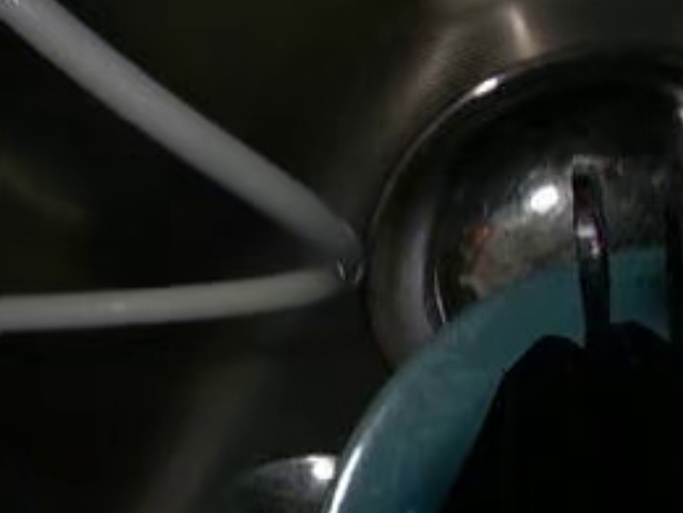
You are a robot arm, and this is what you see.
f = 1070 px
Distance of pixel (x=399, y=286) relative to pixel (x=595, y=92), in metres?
0.094
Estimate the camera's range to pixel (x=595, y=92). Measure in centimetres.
35.8
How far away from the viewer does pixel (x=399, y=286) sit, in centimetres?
35.8
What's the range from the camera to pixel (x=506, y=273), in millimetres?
360
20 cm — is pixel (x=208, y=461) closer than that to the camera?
nope
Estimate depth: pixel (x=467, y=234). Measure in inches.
14.2
